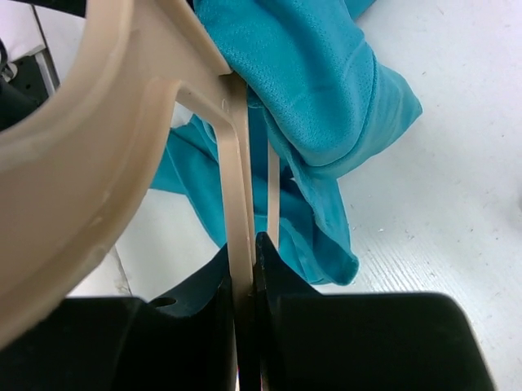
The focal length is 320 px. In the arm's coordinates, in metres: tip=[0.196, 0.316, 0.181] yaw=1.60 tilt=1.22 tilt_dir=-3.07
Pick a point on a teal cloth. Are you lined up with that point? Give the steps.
Teal cloth: at (329, 107)
Where the gripper would land if lowered vertically: (251, 239)
Offset right in the picture ≈ 0.036 m
Offset up in the picture ≈ 0.039 m
Picture right, in the arm's axes = (cos(yaw), sin(yaw)) = (cos(1.60), sin(1.60)) = (-0.029, 1.000)
Picture up, in the arm's axes = (-sin(yaw), cos(yaw)) = (-1.000, -0.029)
Move = offset right × picture right + offset up × picture up = 0.036 × (-0.029, 1.000) + 0.039 × (-1.000, -0.029) = (-0.040, 0.035) m
Goal = tip + move = (0.196, 0.316) + (-0.040, 0.035) = (0.156, 0.351) m
Distance to move = √((-0.040)² + 0.035²) = 0.053 m
Lined up (within 0.02 m)? 0.053 ≥ 0.02, so no
